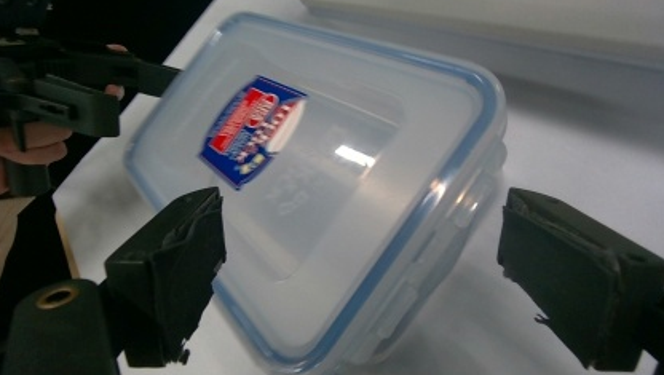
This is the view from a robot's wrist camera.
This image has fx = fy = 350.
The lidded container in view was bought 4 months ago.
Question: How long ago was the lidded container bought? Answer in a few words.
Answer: 4 months ago

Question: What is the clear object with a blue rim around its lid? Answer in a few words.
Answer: A plastic food container

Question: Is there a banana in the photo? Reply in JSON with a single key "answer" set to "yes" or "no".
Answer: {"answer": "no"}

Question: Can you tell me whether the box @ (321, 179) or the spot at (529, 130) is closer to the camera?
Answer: the box @ (321, 179)

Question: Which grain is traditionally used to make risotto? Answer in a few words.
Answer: Short-grain rice

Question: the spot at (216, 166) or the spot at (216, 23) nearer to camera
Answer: the spot at (216, 166)

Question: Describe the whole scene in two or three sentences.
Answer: A clear plastic container with a blue-edged lid and a blue and red label sits on a pale surface. Dark gripper jaws reach in from the left and right in the foreground. At the upper left, part of a hand can be seen next to another dark device.

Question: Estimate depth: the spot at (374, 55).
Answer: approximately 14.7 centimetres

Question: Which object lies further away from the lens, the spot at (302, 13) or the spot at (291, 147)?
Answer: the spot at (302, 13)

